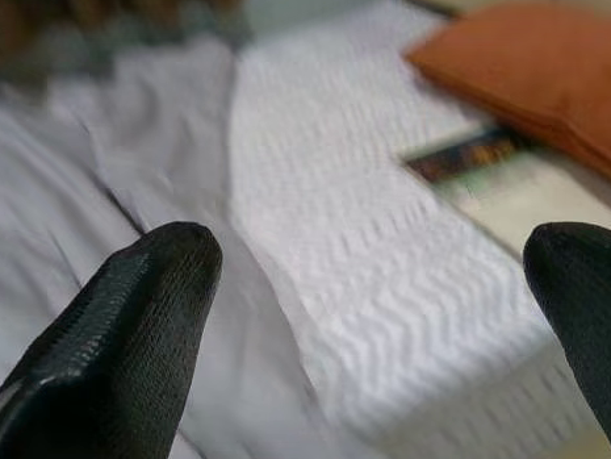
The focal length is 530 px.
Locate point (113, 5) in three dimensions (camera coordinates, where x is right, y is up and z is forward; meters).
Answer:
(-0.363, 0.424, 1.012)

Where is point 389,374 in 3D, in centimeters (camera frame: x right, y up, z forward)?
(7.0, -11.9, 44.0)

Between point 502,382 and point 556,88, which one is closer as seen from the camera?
point 502,382

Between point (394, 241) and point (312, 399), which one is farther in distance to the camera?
point (394, 241)

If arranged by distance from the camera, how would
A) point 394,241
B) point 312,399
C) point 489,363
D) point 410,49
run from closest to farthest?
point 312,399
point 489,363
point 394,241
point 410,49

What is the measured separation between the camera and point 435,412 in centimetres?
43.9

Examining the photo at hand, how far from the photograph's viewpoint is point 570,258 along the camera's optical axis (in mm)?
85

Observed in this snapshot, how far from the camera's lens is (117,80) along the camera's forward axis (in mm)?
1014

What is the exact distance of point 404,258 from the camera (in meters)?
0.527

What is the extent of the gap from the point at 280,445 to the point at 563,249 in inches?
11.58

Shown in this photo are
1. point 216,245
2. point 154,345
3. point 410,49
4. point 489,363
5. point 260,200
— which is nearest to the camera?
point 154,345

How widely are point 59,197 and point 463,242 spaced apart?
0.517 meters

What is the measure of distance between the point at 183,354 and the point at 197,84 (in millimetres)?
898

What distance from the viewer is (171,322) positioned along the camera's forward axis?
80mm

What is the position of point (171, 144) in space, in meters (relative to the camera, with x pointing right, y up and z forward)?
(-0.185, 0.120, 0.750)

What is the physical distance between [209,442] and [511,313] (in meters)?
0.271

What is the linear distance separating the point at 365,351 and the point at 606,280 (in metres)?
0.392

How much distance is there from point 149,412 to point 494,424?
1.525 ft

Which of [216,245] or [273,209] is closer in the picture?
[216,245]

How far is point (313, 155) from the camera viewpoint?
731 millimetres

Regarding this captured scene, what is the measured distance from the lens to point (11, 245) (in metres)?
0.649

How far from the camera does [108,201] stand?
66.6 centimetres

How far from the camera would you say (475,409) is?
1.486 feet
